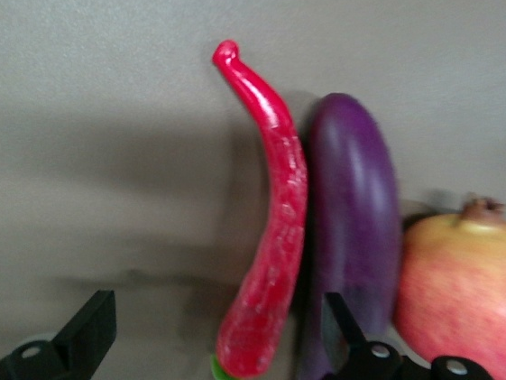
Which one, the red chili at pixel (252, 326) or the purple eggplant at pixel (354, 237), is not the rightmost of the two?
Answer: the red chili
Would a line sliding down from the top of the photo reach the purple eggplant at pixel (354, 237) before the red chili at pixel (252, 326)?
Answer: yes
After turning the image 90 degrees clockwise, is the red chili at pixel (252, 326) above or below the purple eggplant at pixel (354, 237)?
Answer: above
